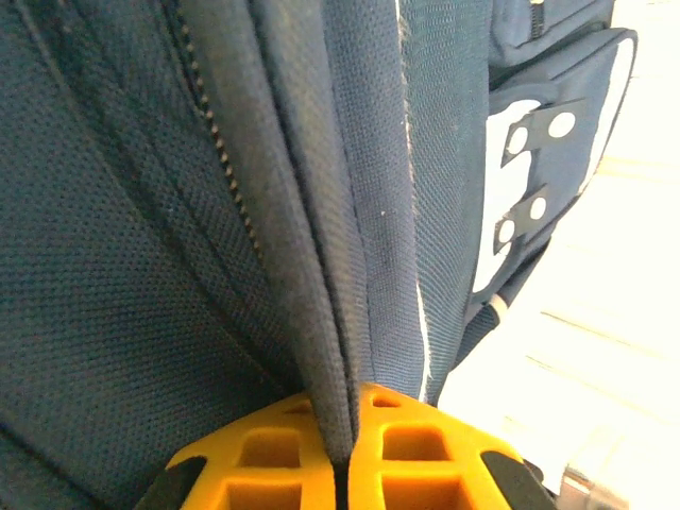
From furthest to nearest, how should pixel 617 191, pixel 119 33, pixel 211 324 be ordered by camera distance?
pixel 617 191
pixel 211 324
pixel 119 33

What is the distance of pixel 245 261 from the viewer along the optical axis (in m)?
0.06

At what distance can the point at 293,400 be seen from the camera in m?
0.08

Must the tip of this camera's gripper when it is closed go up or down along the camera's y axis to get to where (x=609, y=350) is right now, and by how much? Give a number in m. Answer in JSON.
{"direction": "down", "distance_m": 0.099}

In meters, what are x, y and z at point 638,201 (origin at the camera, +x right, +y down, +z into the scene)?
(0.396, -0.067, 0.537)

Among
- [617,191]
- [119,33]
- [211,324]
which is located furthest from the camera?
[617,191]

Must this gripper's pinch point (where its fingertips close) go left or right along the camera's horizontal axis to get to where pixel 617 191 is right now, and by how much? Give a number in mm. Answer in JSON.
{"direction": "right", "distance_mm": 380}

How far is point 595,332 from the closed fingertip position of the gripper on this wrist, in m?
0.60

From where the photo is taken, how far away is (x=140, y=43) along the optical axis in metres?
0.05

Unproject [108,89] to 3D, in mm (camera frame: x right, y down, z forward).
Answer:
(-28, -20, 51)

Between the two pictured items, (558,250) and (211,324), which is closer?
(211,324)

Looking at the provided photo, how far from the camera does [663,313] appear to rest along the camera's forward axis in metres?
0.52

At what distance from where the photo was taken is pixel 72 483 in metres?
0.06

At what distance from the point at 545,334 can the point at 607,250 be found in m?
0.15

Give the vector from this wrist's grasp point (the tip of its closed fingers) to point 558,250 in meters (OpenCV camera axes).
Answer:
(0.303, -0.037, 0.467)

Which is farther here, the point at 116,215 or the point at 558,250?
the point at 558,250

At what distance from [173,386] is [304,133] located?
46mm

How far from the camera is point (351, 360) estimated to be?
0.06m

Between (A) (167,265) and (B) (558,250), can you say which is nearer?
(A) (167,265)

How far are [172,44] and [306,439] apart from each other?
0.200 ft

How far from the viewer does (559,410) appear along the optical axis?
23.58 inches

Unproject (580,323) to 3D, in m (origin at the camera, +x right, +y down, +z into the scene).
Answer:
(0.347, 0.101, 0.581)

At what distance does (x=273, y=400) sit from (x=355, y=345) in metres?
0.03

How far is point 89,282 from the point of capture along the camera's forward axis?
5.6cm

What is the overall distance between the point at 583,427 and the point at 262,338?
662 mm

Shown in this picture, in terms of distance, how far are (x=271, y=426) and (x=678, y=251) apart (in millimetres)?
618

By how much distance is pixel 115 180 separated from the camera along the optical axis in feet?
0.18
